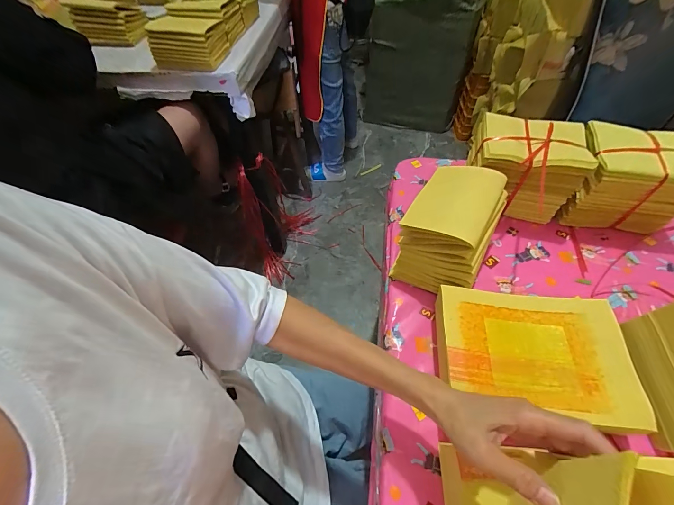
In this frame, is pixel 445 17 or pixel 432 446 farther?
pixel 445 17

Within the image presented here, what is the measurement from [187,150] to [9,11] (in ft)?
1.346

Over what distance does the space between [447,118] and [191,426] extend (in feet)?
6.503

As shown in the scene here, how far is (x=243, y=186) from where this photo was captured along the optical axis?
1.179 metres

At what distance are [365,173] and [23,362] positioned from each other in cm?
164.5

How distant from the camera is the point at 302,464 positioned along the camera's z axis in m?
0.525

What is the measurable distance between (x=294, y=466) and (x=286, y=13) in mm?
1760

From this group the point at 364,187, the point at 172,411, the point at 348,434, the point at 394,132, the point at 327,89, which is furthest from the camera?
the point at 394,132

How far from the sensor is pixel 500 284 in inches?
20.49

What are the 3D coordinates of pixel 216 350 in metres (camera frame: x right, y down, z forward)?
(-0.127, 0.104, 0.333)

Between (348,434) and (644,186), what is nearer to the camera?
(644,186)

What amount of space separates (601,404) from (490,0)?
5.280ft

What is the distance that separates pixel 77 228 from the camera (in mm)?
216

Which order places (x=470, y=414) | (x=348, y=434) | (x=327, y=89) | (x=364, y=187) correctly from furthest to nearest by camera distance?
(x=364, y=187), (x=327, y=89), (x=348, y=434), (x=470, y=414)

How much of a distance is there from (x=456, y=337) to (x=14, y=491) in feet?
1.313

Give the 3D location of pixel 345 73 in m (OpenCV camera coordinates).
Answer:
(0.038, -0.829, 1.458)

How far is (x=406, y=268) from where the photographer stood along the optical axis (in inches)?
20.20

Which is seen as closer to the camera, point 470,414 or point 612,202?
point 470,414

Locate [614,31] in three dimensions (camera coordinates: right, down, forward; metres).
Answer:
(0.766, -0.609, 0.869)

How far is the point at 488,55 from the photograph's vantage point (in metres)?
1.394

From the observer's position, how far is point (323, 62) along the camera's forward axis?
128.1cm

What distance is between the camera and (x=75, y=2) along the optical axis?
35.33 inches

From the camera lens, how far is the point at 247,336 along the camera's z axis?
0.338 m
